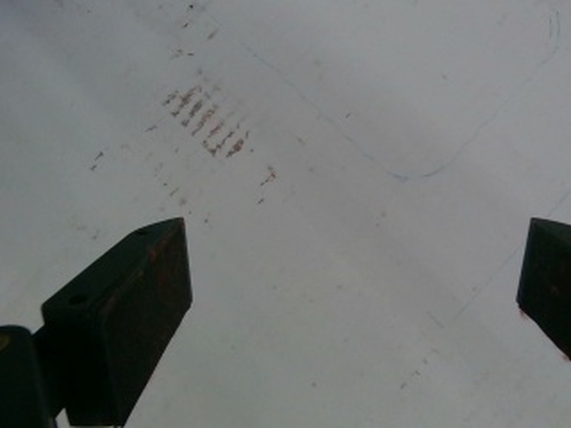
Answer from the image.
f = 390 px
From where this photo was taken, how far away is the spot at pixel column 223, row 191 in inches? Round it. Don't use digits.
Eleven inches.
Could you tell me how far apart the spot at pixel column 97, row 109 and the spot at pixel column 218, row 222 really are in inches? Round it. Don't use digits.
Five inches.
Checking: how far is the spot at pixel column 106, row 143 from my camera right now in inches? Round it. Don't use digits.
Twelve inches.
